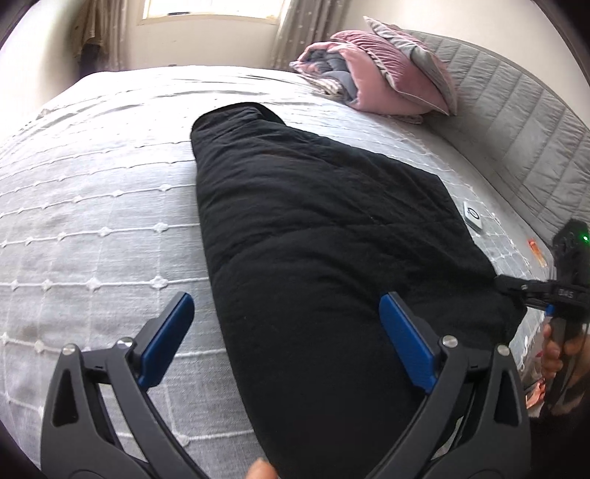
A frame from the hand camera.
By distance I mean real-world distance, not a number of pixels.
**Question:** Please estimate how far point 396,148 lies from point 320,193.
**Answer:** I get 53.1 centimetres.

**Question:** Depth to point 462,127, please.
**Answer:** It's roughly 75.0 centimetres from the lens.

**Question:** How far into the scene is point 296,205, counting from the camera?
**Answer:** That's 17.9 centimetres.

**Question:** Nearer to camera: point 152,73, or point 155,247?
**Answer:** Point 155,247.

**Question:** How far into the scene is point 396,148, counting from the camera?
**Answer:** The camera is 57.4 centimetres from point 396,148.

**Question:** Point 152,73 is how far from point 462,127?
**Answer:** approx 156.6 centimetres

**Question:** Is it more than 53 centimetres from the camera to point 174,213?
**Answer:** Nope

